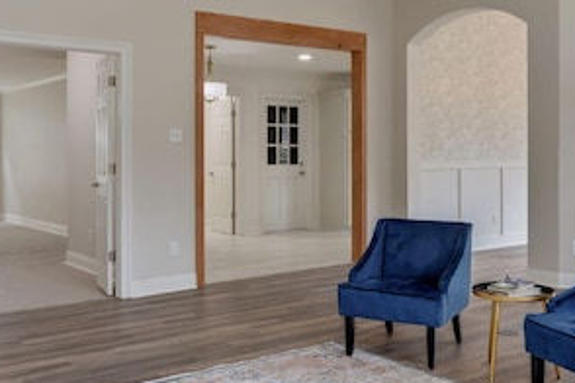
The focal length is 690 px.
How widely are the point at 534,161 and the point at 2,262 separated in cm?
585

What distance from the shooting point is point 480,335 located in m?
4.61

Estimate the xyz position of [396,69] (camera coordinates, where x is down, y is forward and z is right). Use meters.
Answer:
(-1.36, 7.45, 1.20)

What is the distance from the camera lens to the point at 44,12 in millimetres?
5376

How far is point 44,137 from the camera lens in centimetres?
1139

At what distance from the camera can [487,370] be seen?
3899 millimetres

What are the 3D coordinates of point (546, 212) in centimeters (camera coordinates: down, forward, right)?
(18, 599, 230)

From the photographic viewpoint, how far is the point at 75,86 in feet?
24.3

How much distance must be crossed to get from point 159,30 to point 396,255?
297 centimetres

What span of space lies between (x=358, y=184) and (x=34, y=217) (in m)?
6.78

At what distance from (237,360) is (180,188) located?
2.31 meters

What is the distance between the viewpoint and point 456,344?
439 centimetres

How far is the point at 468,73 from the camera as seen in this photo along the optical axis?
8412 mm

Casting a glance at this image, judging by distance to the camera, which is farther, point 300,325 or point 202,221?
point 202,221

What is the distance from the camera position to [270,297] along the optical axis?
5.89 meters

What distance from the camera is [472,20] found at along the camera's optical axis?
8370mm

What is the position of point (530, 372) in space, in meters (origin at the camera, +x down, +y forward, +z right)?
(0.96, 3.65, 1.30)

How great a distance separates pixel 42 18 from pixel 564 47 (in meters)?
4.33

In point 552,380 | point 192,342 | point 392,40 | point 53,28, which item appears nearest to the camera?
point 552,380

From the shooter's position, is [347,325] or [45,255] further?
[45,255]

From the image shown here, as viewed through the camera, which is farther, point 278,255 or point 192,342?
point 278,255

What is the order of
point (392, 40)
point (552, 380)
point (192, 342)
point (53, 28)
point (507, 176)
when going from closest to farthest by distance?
point (552, 380)
point (192, 342)
point (53, 28)
point (392, 40)
point (507, 176)

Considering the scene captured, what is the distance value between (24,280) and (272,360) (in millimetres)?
3633
